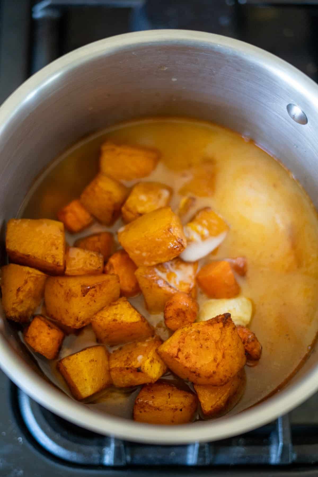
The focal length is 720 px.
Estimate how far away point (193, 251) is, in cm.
43.0
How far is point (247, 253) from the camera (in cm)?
43.7
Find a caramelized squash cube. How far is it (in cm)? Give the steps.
Pixel: (205, 351)
Endpoints: (160, 357), (243, 347)
Apparent span = √((243 - 160)² + (357 - 347)²) = 84 px
True span ≈ 4.4 cm
Distance from the camera = focal length × true span / apparent span = 720 × 4.4 / 84 = 37.7 cm
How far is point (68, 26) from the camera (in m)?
0.48
